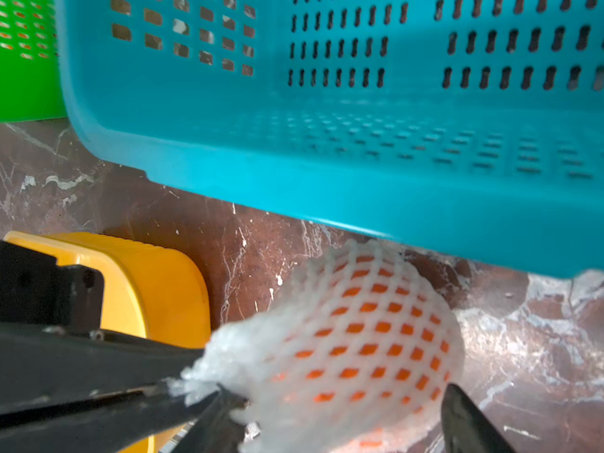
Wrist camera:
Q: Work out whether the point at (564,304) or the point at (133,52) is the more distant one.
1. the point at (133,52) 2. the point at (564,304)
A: 1
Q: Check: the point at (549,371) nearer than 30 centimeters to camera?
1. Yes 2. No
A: 1
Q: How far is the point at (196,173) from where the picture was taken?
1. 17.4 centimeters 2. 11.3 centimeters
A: 2
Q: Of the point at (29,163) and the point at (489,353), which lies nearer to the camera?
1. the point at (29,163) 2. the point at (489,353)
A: 2
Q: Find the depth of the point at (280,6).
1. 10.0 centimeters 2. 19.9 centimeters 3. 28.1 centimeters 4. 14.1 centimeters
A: 2
